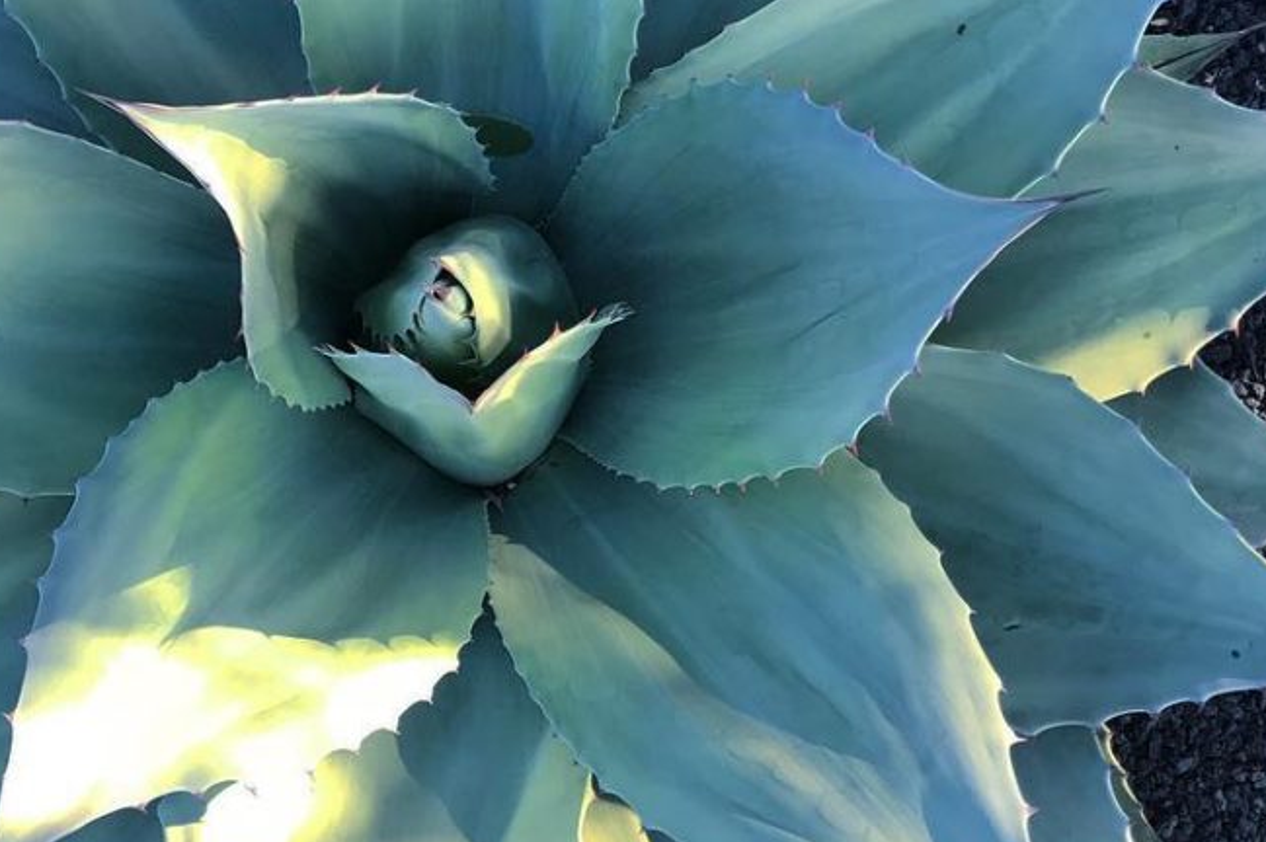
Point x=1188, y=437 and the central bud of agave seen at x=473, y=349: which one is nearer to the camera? central bud of agave seen at x=473, y=349
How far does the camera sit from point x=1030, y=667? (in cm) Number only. 146.8
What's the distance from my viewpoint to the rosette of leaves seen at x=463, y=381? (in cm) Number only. 136.5
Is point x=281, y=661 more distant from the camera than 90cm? yes
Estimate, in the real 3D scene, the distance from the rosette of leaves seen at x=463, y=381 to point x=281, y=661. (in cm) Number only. 16.2
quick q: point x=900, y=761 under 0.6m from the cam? no
